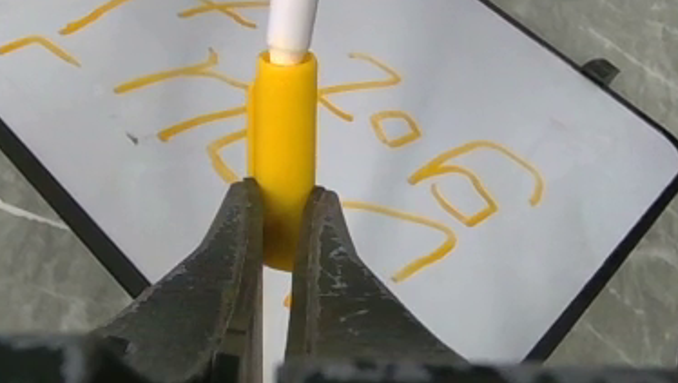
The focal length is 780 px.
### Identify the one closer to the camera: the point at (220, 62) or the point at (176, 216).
Pretty sure it's the point at (176, 216).

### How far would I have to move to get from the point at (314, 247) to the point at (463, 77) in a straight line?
Looks like 293 millimeters.

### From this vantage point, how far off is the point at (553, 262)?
Its depth is about 317 millimeters.

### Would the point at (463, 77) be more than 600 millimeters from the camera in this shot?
No.

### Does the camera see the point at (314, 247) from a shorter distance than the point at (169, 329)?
No.

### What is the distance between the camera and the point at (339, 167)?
Roughly 311 millimeters from the viewpoint.

